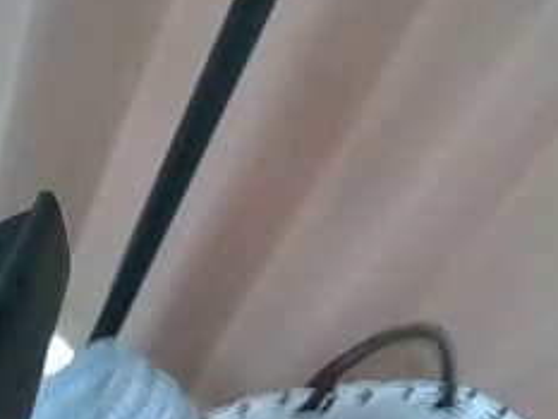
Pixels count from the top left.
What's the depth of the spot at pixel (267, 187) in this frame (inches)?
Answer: about 31.7 in
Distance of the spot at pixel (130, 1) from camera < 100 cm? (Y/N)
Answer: Y
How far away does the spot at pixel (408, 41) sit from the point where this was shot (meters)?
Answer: about 0.677 m
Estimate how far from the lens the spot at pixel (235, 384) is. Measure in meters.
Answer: about 1.047 m
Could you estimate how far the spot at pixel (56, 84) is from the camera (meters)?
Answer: about 0.765 m
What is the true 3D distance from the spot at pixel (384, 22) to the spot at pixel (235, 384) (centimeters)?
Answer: about 56.8 cm
